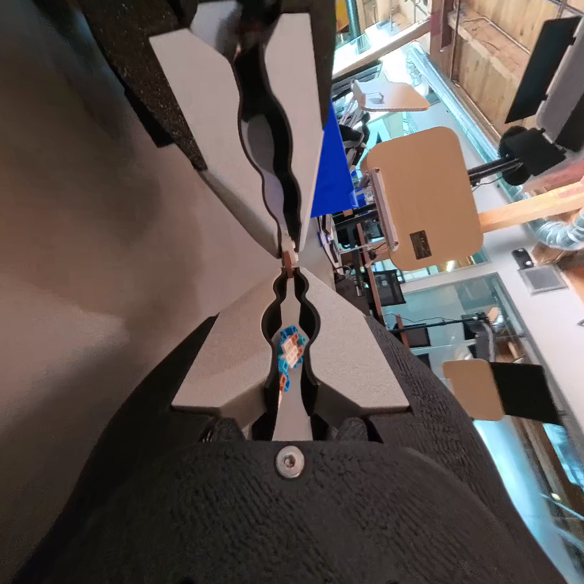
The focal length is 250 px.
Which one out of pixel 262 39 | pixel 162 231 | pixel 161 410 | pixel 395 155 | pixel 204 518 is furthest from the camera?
pixel 395 155

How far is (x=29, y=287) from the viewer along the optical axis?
0.080m

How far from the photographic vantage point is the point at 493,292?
12.134ft

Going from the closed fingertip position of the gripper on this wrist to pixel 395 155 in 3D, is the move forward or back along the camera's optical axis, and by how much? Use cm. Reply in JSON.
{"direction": "forward", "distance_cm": 47.7}

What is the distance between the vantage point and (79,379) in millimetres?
86

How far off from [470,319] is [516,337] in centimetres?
270.8

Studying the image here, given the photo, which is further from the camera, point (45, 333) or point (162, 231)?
point (162, 231)

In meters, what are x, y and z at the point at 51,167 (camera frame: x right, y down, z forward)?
(-0.092, -0.048, 0.094)

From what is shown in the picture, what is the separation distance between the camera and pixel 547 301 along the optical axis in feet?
10.507

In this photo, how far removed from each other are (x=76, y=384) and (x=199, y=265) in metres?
0.091

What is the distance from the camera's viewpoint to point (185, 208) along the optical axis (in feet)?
0.530

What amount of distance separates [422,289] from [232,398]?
4.360 meters

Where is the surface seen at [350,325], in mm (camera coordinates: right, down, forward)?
(22, 13, 91)

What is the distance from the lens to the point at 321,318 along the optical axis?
0.095 meters

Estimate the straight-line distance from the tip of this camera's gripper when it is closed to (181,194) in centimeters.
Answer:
8.8

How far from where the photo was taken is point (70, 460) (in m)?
0.079

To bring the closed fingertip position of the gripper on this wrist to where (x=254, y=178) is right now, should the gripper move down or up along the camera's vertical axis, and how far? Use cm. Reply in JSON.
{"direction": "up", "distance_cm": 4.0}

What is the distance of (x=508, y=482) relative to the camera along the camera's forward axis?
2.748 metres

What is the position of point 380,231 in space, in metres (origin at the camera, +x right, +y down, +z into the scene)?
(1.155, -0.789, 3.202)

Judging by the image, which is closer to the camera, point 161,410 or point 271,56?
point 161,410

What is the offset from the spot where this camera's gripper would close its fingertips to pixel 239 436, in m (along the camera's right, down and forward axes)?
(-0.012, 0.048, -0.095)

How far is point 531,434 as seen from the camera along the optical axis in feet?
10.968

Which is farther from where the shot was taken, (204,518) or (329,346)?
(329,346)

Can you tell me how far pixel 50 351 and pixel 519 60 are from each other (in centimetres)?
570.7

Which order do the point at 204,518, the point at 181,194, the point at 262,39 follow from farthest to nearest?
the point at 181,194 → the point at 262,39 → the point at 204,518

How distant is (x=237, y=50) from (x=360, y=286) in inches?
26.59
